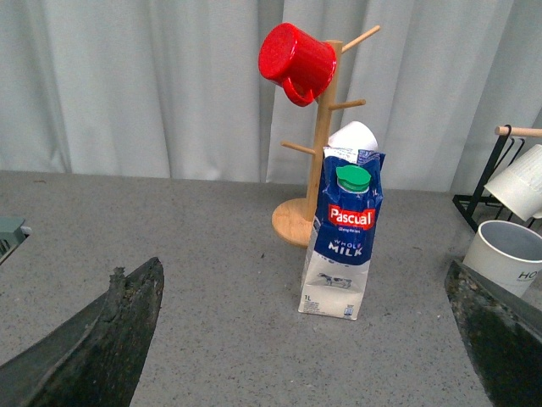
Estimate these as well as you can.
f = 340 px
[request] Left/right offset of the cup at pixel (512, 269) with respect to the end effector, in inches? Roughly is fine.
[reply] Right by 11 inches
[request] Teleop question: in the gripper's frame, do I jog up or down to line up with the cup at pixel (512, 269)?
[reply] Down
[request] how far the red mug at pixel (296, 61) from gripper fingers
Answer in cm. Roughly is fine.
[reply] 33 centimeters
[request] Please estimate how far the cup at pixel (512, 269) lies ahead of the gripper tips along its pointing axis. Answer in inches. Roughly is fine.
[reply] 9 inches
